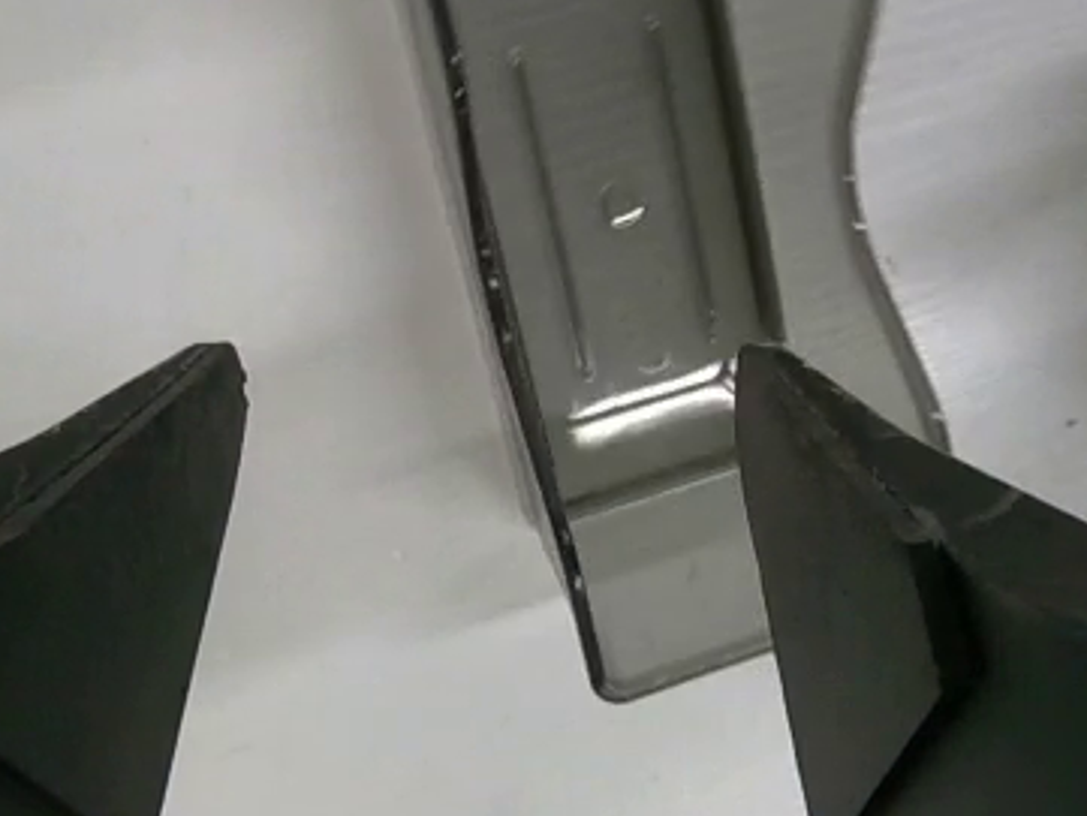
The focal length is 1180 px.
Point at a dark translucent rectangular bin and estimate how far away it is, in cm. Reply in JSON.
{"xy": [669, 230], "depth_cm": 27.5}
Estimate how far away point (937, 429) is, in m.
0.305
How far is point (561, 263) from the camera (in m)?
0.271
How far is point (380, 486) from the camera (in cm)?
27.4
